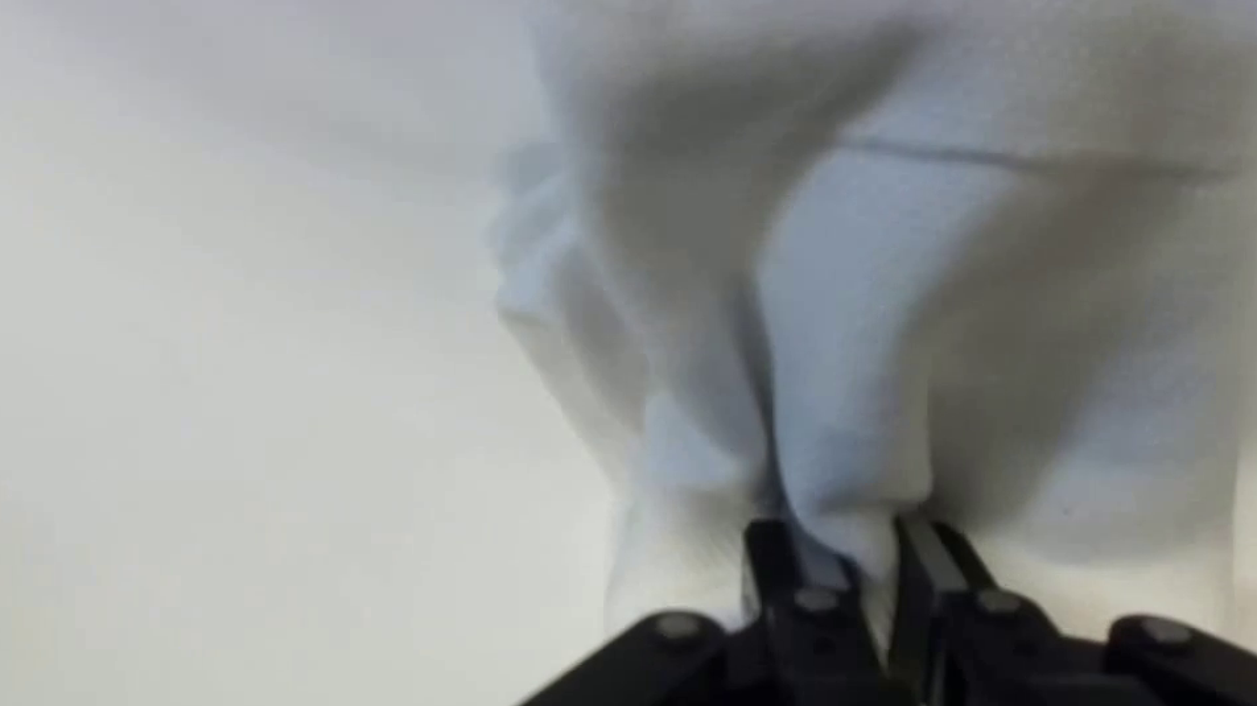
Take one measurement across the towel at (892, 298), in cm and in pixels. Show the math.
Physical size ≈ 12.1 cm
Endpoints: (501, 292), (1240, 305)
Size in the image = √((1240 - 501)² + (305 - 292)²) = 739 px
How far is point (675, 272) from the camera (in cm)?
15.7
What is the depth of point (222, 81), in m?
0.16
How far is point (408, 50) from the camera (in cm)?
15.1
